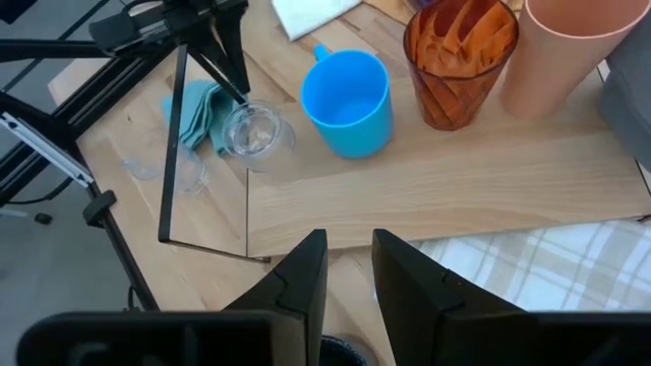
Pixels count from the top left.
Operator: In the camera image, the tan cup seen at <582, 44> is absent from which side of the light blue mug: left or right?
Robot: Left.
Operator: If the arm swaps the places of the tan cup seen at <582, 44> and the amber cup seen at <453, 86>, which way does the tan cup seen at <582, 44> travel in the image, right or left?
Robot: Left.
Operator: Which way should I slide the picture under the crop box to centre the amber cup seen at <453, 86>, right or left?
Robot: Left.
